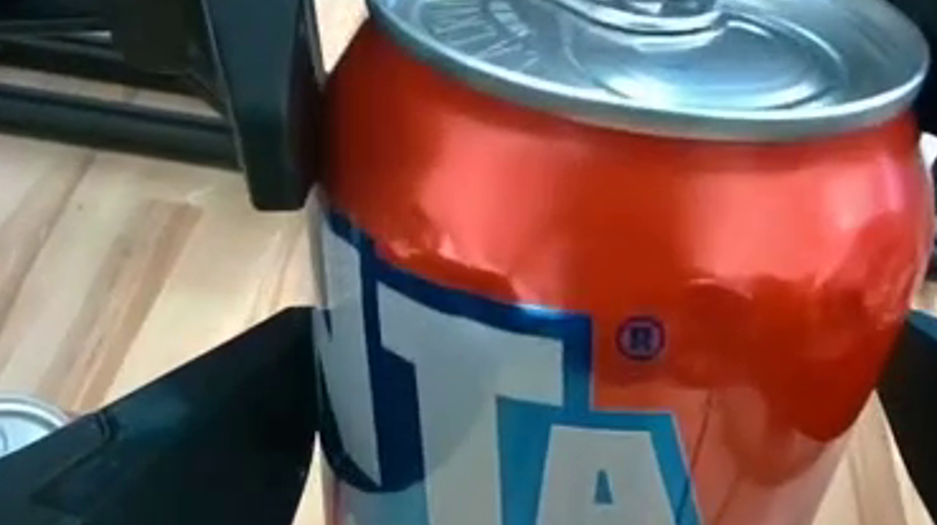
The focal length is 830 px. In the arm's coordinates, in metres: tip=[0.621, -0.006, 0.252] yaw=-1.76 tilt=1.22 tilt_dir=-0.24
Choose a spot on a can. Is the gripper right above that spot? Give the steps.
Can: pixel (625, 204)
Where the gripper would land: (623, 350)
Gap right in the picture ≈ -0.009 m
Gap up in the picture ≈ -0.020 m, after correcting for the viewing angle (in raw pixels, the point is above the landing spot)
Picture right, in the arm's axes = (cos(yaw), sin(yaw)) = (cos(-1.76), sin(-1.76)) = (-0.188, -0.982)
Picture up, in the arm's axes = (-sin(yaw), cos(yaw)) = (0.982, -0.188)
Move = gap right × picture right + gap up × picture up = -0.009 × (-0.188, -0.982) + (-0.020) × (0.982, -0.188) = (-0.018, 0.013) m
New position = tip + move = (0.621, -0.006) + (-0.018, 0.013) = (0.603, 0.007) m
Length of the move = √((-0.018)² + 0.013²) = 0.022 m
Lined up (within 0.02 m)? 0.022 ≥ 0.02, so no
